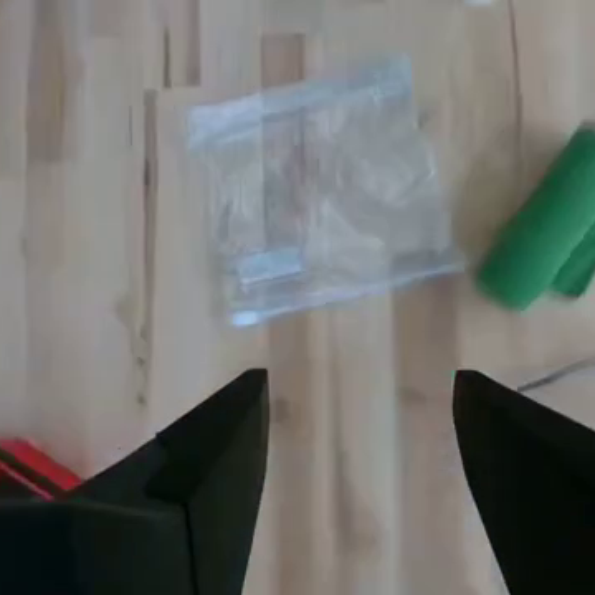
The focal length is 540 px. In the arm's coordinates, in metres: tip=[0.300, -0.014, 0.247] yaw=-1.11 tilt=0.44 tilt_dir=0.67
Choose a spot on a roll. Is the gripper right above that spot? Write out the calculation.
Roll: at (557, 218)
Going straight down, the gripper lands at: (368, 355)
Error right in the picture ≈ 0.118 m
Error up in the picture ≈ 0.084 m
Picture right, in the arm's axes = (cos(yaw), sin(yaw)) = (cos(-1.11), sin(-1.11)) = (0.445, -0.896)
Picture up, in the arm's axes = (-sin(yaw), cos(yaw)) = (0.896, 0.445)
Move = error right × picture right + error up × picture up = 0.118 × (0.445, -0.896) + 0.084 × (0.896, 0.445) = (0.128, -0.068) m
New position = tip + move = (0.300, -0.014) + (0.128, -0.068) = (0.428, -0.082) m
Distance to move = √(0.128² + (-0.068)²) = 0.145 m
Lined up (within 0.02 m)? 0.145 ≥ 0.02, so no
